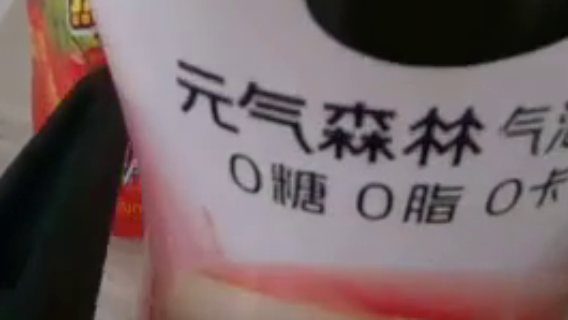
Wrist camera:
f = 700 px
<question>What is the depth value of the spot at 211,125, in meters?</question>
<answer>Around 0.062m.</answer>
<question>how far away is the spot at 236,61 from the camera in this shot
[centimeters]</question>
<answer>Approximately 5.6cm.</answer>
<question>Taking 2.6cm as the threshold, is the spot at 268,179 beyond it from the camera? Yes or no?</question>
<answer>yes</answer>
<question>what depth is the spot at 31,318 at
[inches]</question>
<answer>About 3.0in.</answer>
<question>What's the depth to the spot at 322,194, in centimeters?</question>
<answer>Depth: 6.3cm.</answer>
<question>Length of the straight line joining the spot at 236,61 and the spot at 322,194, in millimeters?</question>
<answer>Straight line: 15mm.</answer>
